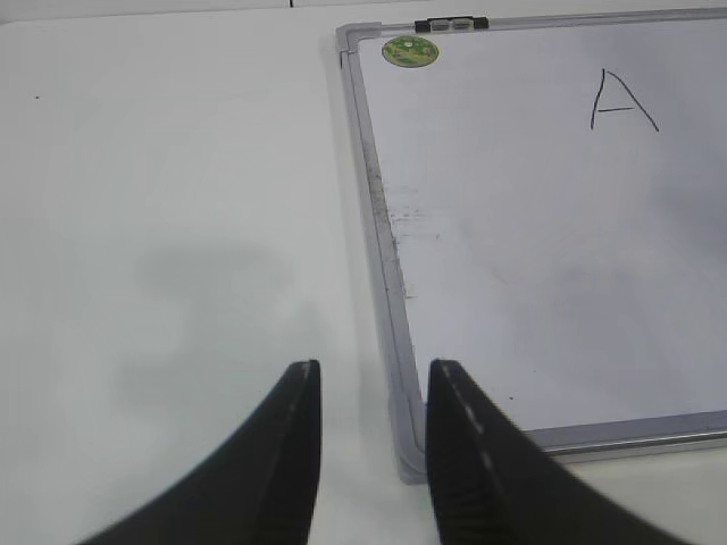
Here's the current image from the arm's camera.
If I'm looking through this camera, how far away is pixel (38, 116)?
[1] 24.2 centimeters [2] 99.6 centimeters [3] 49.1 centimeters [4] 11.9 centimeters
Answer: 3
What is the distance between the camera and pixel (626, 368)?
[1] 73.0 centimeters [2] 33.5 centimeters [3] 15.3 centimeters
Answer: 2
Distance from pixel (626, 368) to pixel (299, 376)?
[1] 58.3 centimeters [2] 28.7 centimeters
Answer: 2
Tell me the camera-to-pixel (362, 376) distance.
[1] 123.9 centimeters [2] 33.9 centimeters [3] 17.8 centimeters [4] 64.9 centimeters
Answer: 2
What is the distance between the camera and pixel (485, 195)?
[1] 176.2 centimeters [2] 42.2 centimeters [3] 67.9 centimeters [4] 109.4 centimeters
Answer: 2
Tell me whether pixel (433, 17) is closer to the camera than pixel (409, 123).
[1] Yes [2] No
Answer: 2
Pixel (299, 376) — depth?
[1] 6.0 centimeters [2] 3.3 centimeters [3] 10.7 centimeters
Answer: 3
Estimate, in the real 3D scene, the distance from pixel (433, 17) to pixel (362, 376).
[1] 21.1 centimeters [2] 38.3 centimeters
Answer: 2
